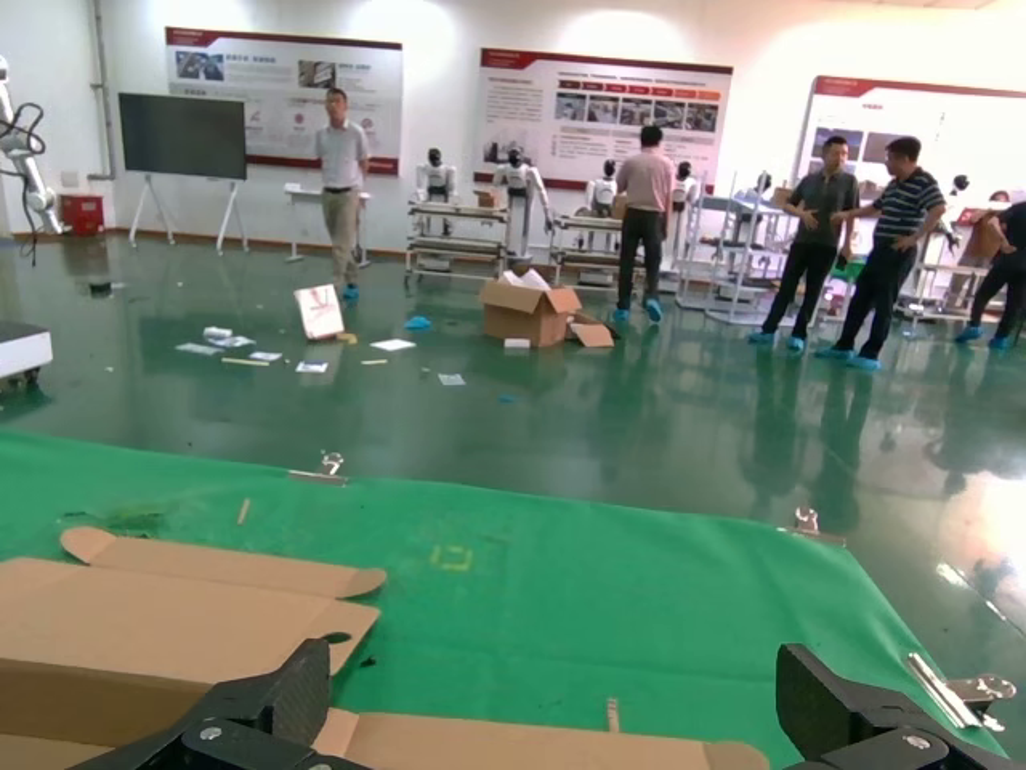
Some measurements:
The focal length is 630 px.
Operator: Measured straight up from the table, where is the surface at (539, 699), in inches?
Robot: It's 0.0 inches up.
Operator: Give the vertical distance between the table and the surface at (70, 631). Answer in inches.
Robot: Its height is 1.4 inches.
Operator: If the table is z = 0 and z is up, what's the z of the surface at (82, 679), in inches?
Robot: It's 1.6 inches up.
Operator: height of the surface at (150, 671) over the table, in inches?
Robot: Its height is 1.8 inches.
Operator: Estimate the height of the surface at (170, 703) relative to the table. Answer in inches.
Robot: Its height is 1.2 inches.
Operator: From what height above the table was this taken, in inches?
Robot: It's 13.6 inches up.
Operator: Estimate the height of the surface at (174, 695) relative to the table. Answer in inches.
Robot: It's 1.5 inches up.
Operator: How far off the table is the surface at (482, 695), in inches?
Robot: It's 0.0 inches up.
